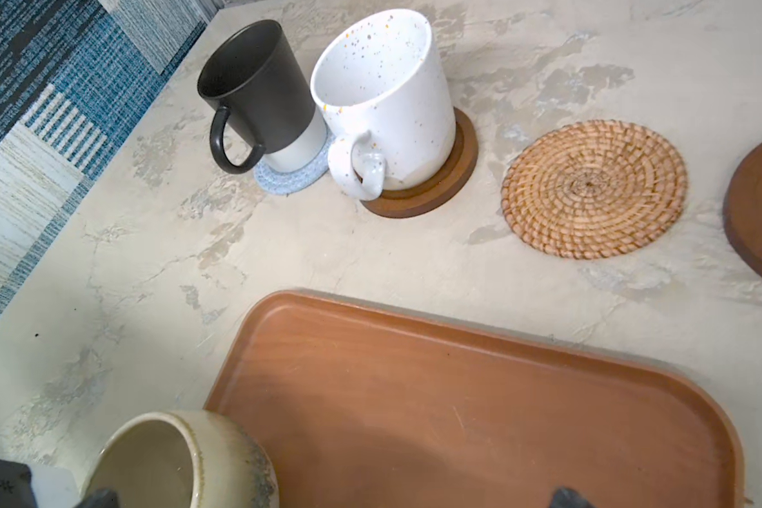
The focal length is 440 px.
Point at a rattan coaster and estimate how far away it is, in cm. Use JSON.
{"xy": [595, 186], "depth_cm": 28.9}
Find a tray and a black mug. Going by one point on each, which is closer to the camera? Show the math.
Tray: pixel (424, 428), depth: about 26.5 cm
Black mug: pixel (252, 81), depth: about 34.9 cm
Depths: 26.5 < 34.9
Closer: tray
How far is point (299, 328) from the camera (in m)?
0.344
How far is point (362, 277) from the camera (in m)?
0.344
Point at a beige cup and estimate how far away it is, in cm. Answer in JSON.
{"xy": [149, 452], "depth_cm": 25.6}
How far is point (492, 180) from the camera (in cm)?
33.3
